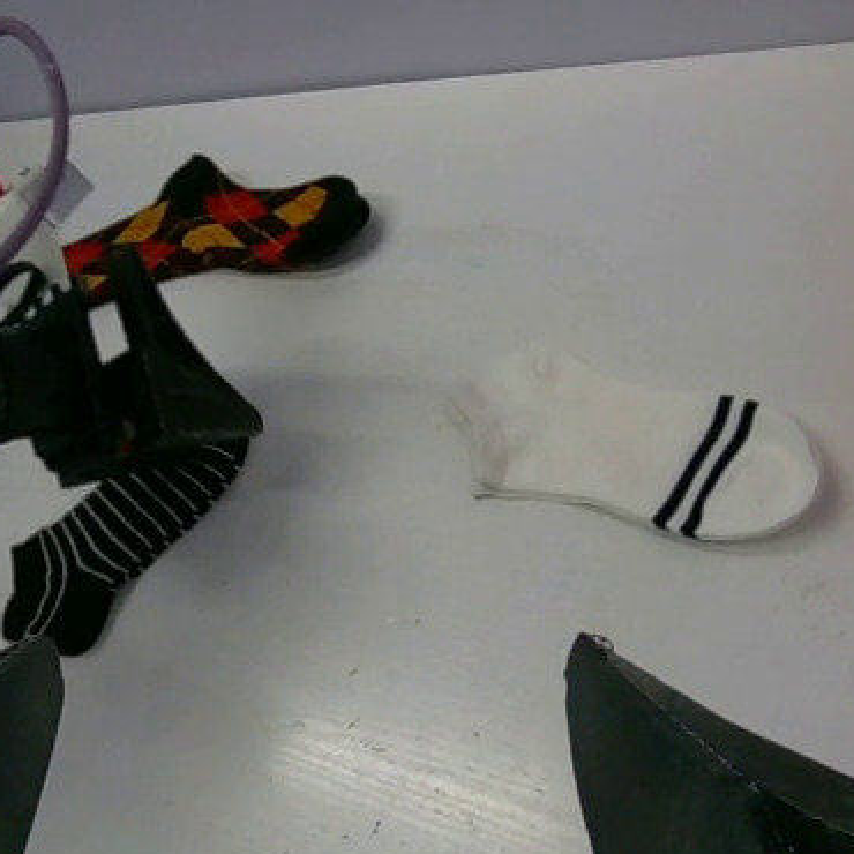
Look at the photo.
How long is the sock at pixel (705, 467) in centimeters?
18.9
